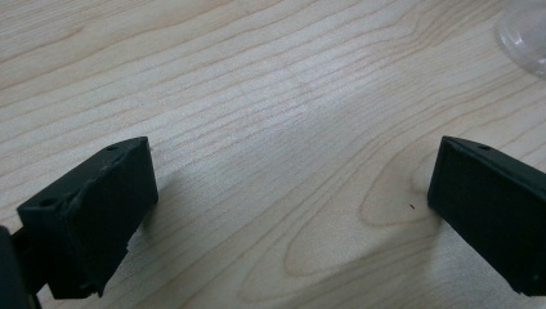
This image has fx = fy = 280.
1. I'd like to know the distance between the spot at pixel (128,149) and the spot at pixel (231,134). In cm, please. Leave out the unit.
4.1
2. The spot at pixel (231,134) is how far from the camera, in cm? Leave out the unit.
10.8
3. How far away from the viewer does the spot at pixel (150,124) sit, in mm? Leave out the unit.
108
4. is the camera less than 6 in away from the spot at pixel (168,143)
yes
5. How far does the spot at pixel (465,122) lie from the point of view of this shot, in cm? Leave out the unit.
11.2
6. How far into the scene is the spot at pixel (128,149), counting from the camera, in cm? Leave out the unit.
7.3
